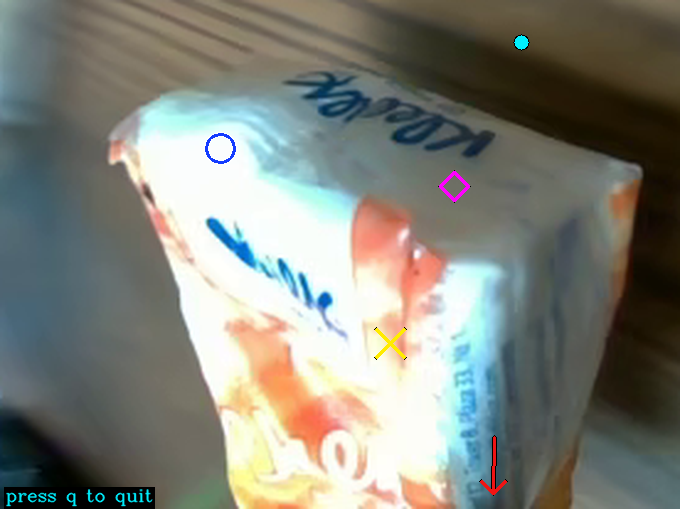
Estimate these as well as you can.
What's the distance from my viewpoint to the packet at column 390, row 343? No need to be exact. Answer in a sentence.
It's roughly 8 cm from the lens.
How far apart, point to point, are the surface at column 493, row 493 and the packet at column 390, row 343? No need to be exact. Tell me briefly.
Estimated: 2 cm.
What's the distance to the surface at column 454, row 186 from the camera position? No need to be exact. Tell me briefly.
8 cm, roughly.
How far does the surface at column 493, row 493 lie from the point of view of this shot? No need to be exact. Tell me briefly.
8 cm from the camera.
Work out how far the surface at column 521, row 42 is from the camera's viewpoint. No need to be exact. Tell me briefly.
9 cm or so.
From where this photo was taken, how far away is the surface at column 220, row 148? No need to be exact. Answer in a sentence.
It's roughly 9 cm from the lens.
